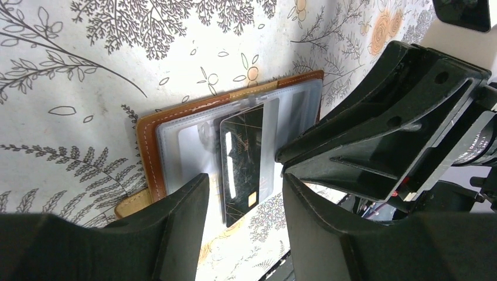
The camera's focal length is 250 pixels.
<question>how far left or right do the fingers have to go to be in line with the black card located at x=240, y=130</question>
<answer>0.3 centimeters left</answer>
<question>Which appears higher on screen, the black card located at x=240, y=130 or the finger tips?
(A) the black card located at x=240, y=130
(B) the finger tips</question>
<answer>A</answer>
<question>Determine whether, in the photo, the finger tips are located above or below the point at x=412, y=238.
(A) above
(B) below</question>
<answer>A</answer>
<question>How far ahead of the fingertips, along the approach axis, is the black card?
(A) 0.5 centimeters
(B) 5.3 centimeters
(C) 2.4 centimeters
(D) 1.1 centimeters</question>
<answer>C</answer>
